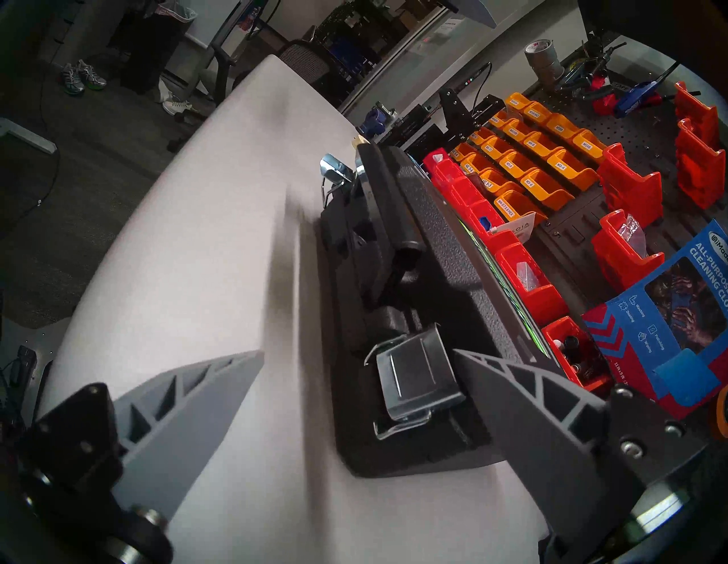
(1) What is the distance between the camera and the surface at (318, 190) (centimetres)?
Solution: It's about 34.7 centimetres away.
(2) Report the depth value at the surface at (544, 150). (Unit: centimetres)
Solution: Looks like 59.0 centimetres.
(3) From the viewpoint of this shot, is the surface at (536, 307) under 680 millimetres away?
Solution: yes
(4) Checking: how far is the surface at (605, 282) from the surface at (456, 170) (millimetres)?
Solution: Roughly 432 millimetres in a straight line.
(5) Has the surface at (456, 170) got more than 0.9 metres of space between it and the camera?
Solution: no
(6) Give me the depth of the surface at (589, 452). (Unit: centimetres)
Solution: I'd estimate 4.7 centimetres.
